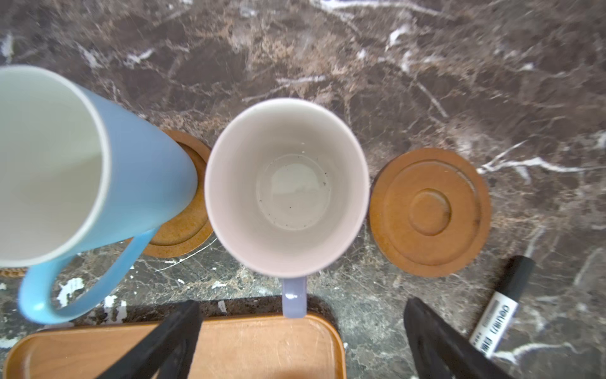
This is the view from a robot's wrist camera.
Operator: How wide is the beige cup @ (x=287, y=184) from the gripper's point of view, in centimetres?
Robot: Looks like 8.6 centimetres.
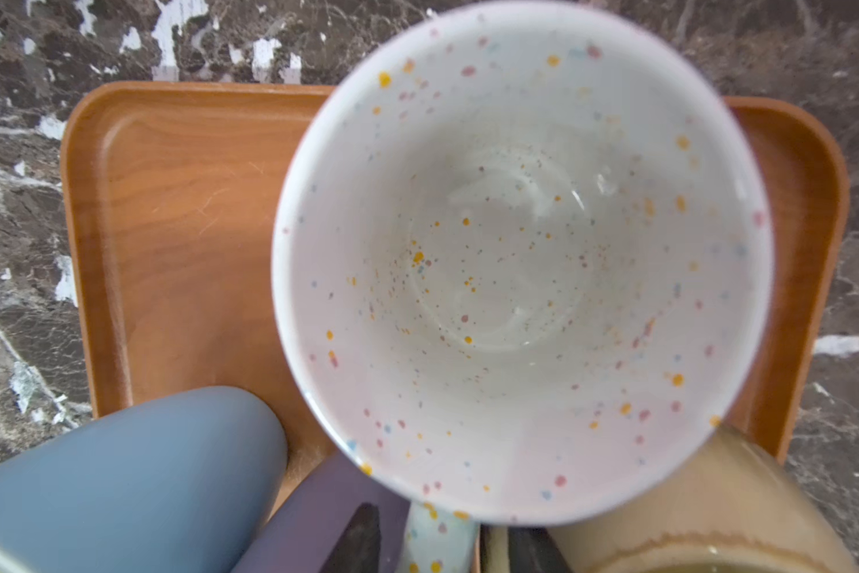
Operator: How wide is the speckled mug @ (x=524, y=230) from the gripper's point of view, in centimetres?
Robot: Looks like 8.8 centimetres.
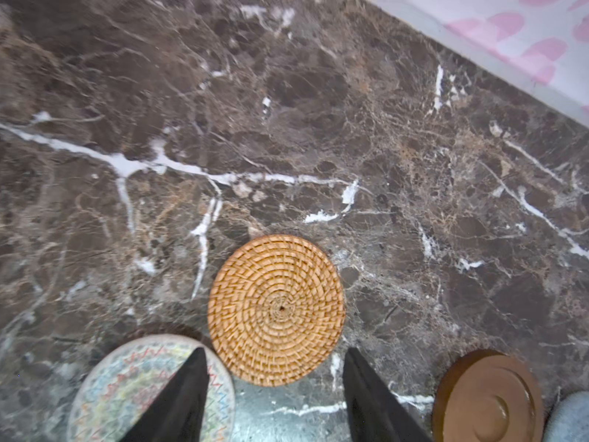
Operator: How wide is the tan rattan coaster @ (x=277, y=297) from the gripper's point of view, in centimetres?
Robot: Looks like 10.5 centimetres.
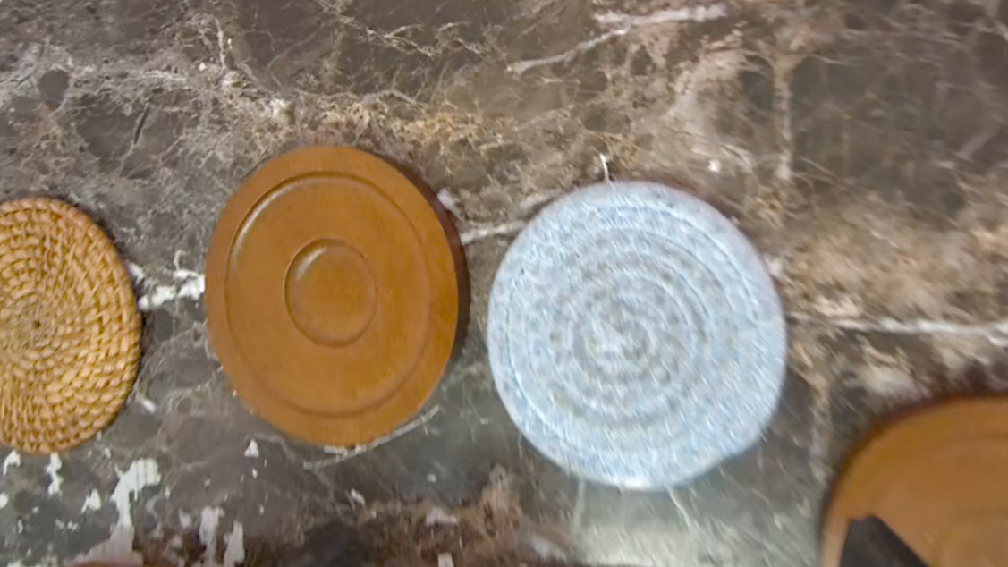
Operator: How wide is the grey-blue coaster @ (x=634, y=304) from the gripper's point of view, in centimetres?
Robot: Looks like 10.6 centimetres.
